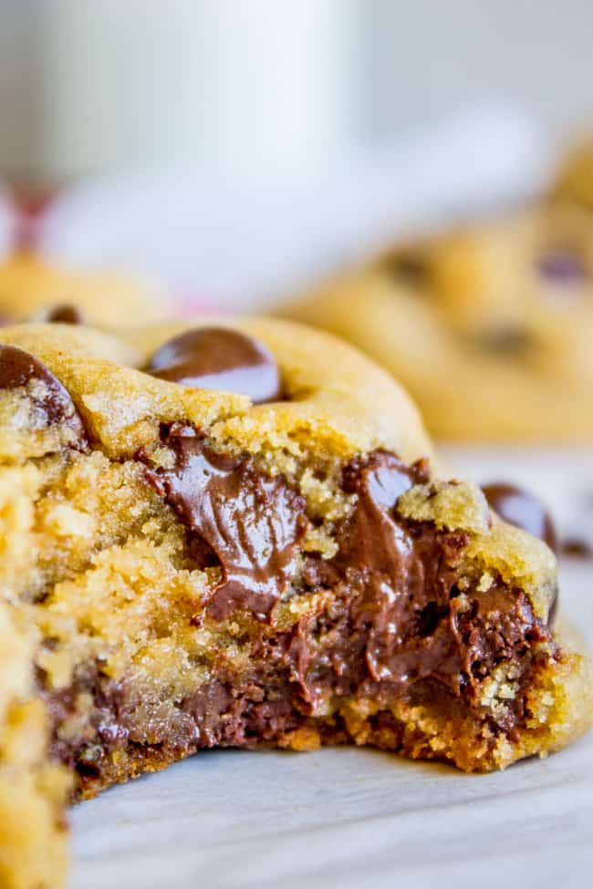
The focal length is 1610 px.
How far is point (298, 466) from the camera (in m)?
0.131
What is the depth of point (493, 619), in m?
0.128
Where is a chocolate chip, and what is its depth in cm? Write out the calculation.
Position in the image: (234, 521)
Opposite edges: (173, 424), (279, 597)
Apparent size = √((279 - 173)² + (597 - 424)²) = 203 px
Physical size ≈ 1.6 cm
Depth = focal length × physical size / apparent size = 1610 × 1.6 / 203 = 12.7 cm
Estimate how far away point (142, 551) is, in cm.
12.5
